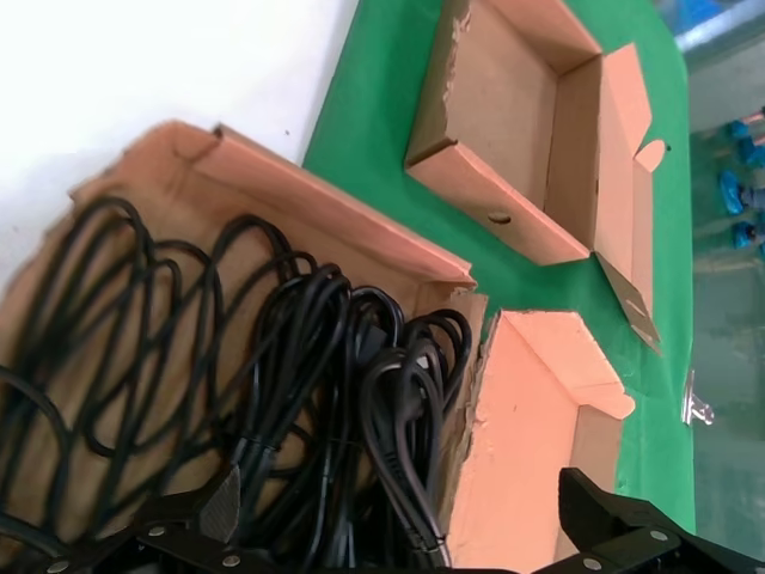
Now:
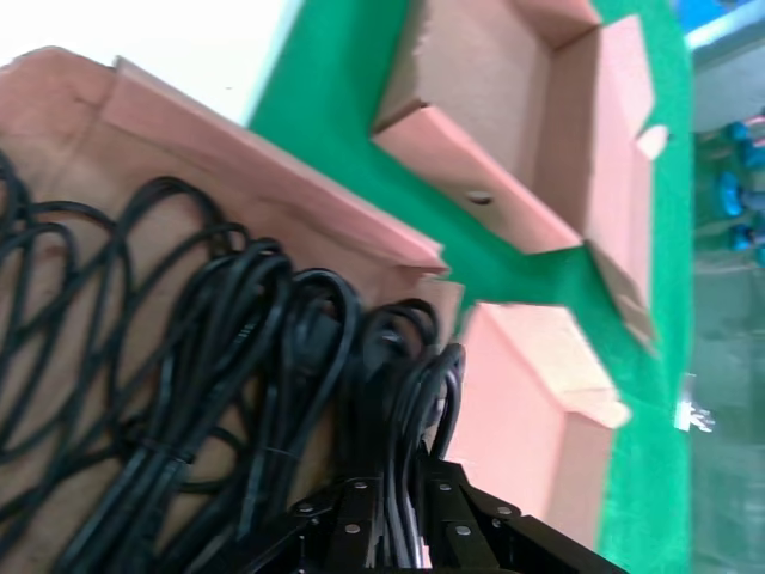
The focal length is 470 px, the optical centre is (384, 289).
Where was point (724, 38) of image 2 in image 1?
[721, 36]
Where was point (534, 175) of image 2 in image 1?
[545, 193]
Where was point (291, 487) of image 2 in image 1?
[356, 469]
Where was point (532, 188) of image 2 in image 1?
[545, 208]
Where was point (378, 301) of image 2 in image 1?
[415, 312]
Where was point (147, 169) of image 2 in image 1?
[228, 208]
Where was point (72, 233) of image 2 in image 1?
[177, 265]
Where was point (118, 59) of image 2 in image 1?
[219, 125]
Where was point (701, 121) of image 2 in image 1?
[699, 121]
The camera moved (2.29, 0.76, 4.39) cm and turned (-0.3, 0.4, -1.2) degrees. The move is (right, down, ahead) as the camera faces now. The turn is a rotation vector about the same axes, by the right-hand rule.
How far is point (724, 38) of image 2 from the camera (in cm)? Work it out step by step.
Same point in image 1: (721, 36)
Lens distortion: small
Corrected for the turn = (721, 36) rotated by (0.3, -0.4, 1.2) degrees = (722, 41)
Shift in y = 41 - 38 = 3 px, too small to triangulate
Depth by eye: about 373.7 cm
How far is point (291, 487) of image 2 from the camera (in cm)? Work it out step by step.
Same point in image 1: (356, 469)
Lens distortion: small
Corrected for the turn = (356, 469) rotated by (0.3, -0.4, 1.2) degrees = (349, 466)
Shift in x = 349 - 291 = 58 px
Pixels from centre = 349 - 384 = -35 px
Depth = (focal length * move right - pixels from centre * move ahead) / shift = (470 * 2.29 - (-35) * 4.39) / 58 = (1076.3 - (-153.65)) / 58 = 1229.95 / 58 = 21.2 cm
